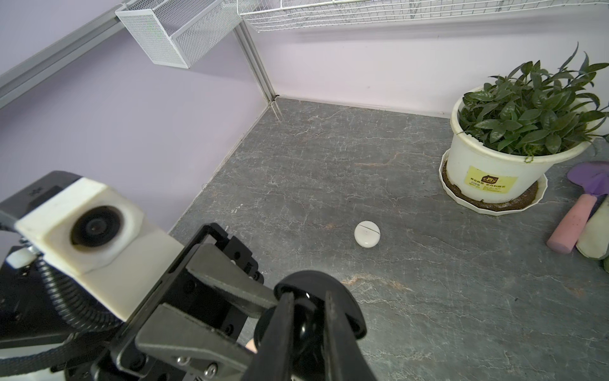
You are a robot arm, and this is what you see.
<question>Does the surface at 259,50 appear closer to the camera than the surface at 520,214 in this picture?</question>
<answer>No</answer>
<question>How distant is the surface at 132,364 from the surface at 520,214, in m?</question>
<answer>0.547</answer>
<question>How far would I have to move to get from the surface at 329,321 to the surface at 474,114 in a straight line, in m?</question>
<answer>0.410</answer>
<question>Estimate depth: the surface at 174,264. Answer in m.</question>
<answer>0.146</answer>
<question>For this image, determine the depth of the surface at 329,321. Answer in m.</question>
<answer>0.076</answer>
<question>So how far away from us is the surface at 132,364 in this picture, in m?</question>
<answer>0.112</answer>
<question>I'd like the distance from the camera to the surface at 425,129. Answer in m.</question>
<answer>0.541</answer>
